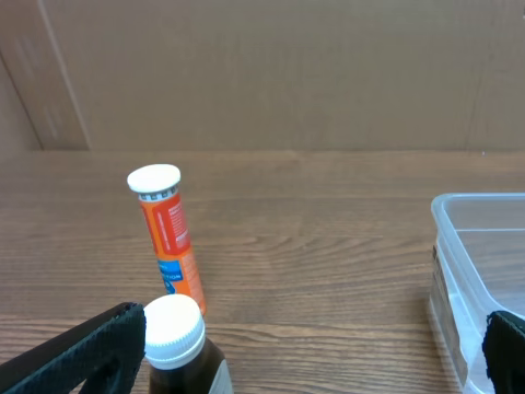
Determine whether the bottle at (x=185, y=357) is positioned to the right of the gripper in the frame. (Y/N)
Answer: N
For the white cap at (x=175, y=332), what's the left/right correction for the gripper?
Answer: 0.063 metres to the left
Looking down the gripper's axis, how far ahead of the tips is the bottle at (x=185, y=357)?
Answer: roughly 0.044 metres
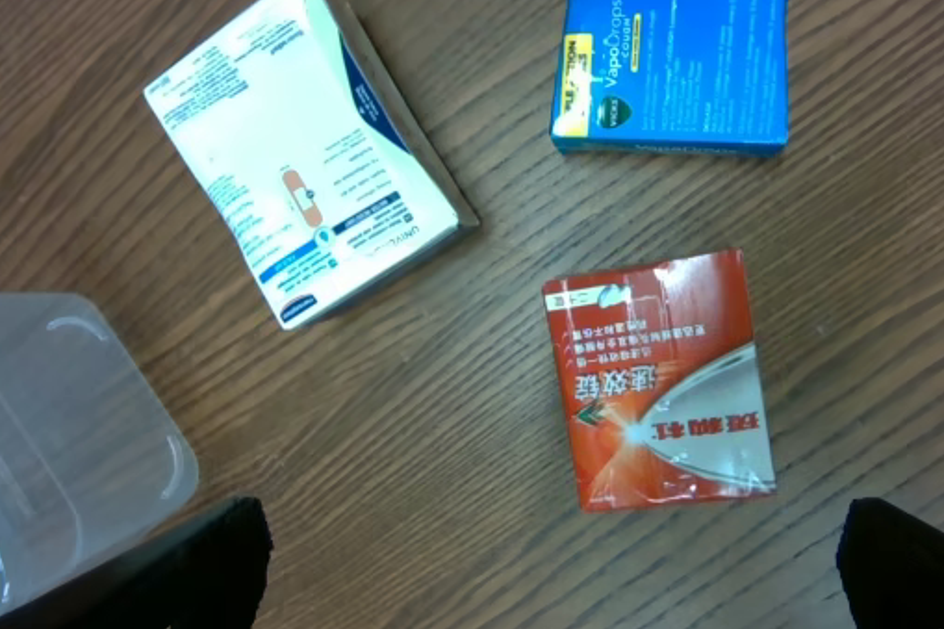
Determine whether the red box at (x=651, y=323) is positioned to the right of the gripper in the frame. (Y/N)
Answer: Y
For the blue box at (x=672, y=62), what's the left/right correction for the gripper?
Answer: 0.042 metres to the right
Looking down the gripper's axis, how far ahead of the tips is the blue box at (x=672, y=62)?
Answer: roughly 0.150 metres
